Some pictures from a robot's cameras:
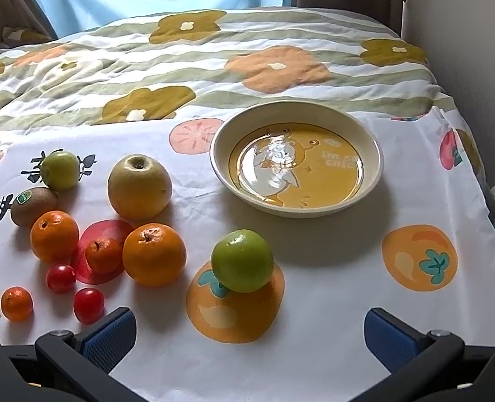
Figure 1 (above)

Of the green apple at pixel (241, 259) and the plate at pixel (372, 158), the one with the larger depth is the plate.
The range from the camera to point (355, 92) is 853 millimeters.
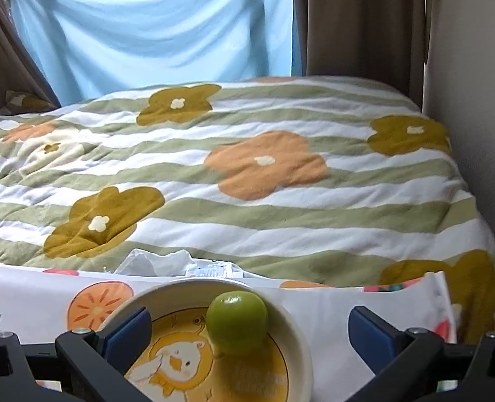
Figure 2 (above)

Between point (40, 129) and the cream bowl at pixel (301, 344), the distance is 1205 millimeters.
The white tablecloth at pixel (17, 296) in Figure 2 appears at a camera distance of 370 millimeters.
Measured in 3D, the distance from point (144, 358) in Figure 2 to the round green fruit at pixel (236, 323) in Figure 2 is 100 millimeters.
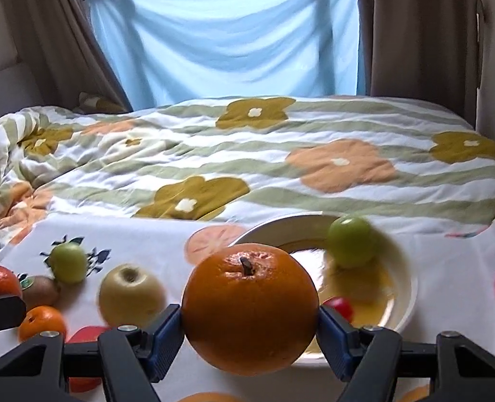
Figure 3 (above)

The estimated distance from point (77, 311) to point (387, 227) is 569 millimeters.
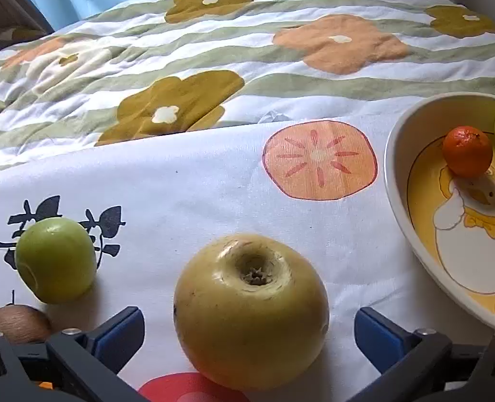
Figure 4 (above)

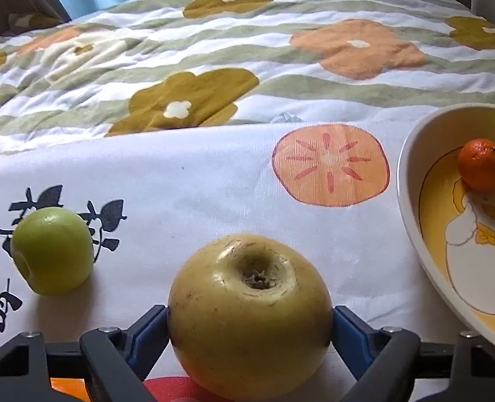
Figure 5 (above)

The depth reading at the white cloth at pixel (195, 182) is 242 millimeters.
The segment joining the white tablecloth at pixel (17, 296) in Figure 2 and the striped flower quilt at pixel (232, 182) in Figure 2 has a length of 513 millimeters.
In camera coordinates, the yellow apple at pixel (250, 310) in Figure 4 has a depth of 107 millimeters.
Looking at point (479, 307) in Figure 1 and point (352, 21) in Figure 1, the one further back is point (352, 21) in Figure 1.
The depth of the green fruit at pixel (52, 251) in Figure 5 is 175 millimeters.
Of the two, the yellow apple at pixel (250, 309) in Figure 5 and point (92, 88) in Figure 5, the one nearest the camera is the yellow apple at pixel (250, 309) in Figure 5.
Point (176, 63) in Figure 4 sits 725 millimeters from the camera.
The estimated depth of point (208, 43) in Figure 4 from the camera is 754 millimeters.
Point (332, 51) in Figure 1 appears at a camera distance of 1009 millimeters.
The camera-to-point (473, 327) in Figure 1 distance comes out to 270 millimeters.
